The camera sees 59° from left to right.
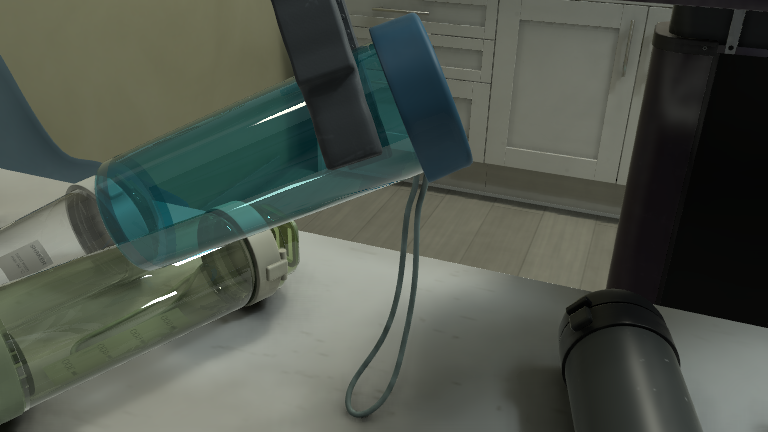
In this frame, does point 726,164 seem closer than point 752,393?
No

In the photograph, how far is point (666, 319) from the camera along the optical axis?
1.708 ft

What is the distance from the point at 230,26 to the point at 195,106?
0.303 m

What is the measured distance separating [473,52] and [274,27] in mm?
729

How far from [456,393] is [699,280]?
1.681 ft

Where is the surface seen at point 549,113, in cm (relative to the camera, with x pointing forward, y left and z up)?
(225.6, -54.8, 33.9)

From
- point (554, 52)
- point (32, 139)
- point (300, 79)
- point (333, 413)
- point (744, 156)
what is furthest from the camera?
point (554, 52)

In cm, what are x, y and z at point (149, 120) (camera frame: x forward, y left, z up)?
(190.9, 65.7, 26.7)

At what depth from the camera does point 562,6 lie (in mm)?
2097

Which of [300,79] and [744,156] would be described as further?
[744,156]

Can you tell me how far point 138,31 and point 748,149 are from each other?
1.547 meters

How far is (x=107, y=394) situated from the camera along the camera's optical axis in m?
0.433

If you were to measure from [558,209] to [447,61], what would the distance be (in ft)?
2.153

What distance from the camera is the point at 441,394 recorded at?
1.442 ft

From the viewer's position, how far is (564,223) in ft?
7.652

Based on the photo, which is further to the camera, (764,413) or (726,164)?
(726,164)

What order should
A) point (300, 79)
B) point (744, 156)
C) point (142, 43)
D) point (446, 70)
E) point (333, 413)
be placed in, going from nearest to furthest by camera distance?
point (300, 79) → point (333, 413) → point (744, 156) → point (142, 43) → point (446, 70)

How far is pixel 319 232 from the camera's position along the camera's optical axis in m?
2.235

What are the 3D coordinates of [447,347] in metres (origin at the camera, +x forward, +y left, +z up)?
(0.484, -0.045, -0.093)

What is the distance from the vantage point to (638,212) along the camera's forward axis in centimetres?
82.2

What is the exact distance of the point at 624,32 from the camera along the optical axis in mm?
2063

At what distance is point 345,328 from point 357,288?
5.5 cm

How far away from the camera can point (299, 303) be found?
529 millimetres
